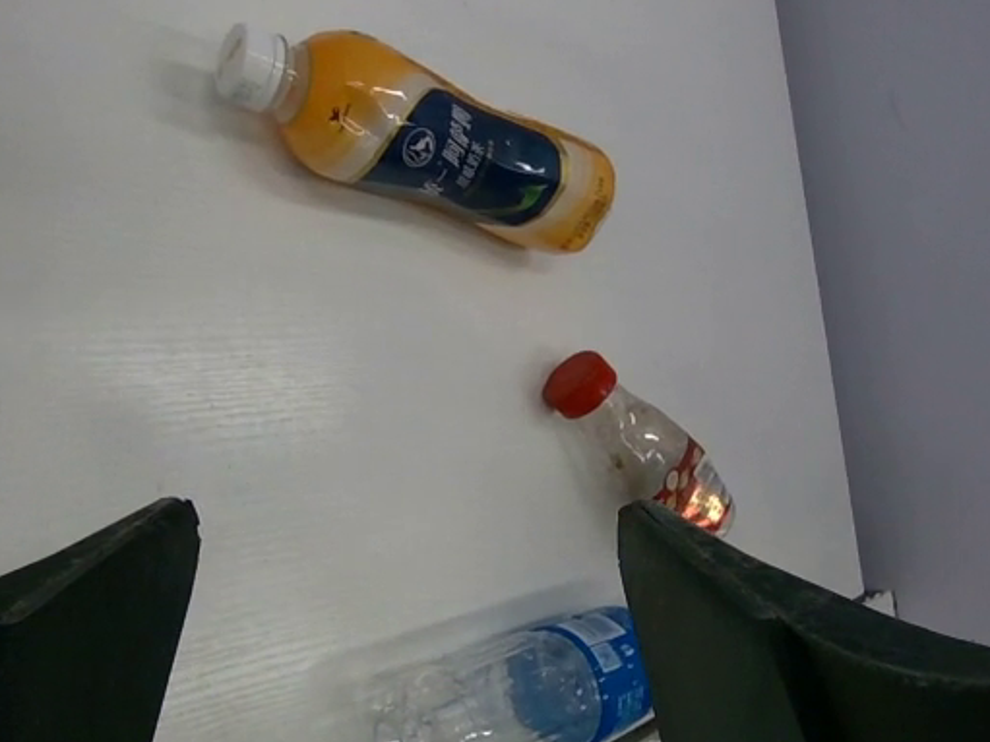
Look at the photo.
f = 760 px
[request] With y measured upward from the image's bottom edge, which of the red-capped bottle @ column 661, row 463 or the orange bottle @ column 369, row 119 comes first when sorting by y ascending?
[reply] the red-capped bottle
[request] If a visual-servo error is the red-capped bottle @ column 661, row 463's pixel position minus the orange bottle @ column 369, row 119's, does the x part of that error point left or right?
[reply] right
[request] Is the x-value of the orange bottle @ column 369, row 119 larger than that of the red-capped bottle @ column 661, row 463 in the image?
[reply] no
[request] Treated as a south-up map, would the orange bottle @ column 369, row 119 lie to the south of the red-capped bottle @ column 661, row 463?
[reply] yes
